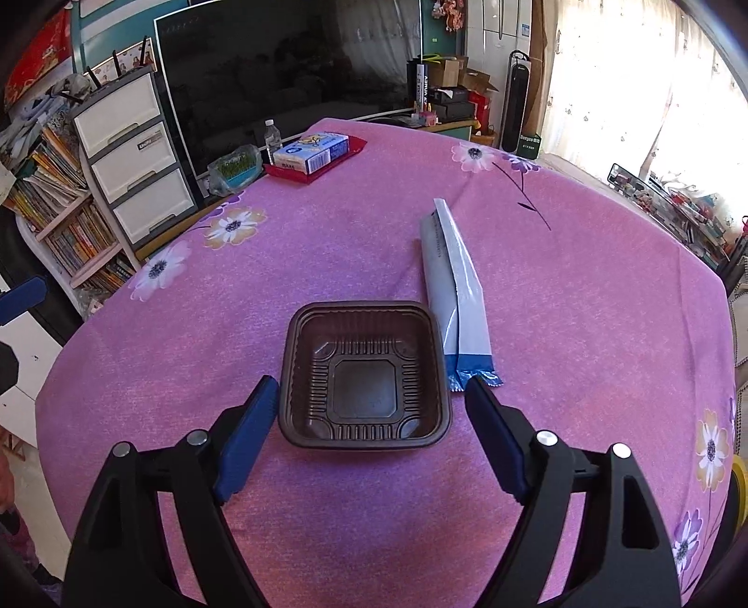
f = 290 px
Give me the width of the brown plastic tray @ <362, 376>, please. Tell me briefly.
The brown plastic tray @ <362, 376> is approximately 7.0 centimeters in width.
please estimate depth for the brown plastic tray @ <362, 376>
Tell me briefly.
From the viewpoint of this photo, the brown plastic tray @ <362, 376> is 13.2 centimeters away.
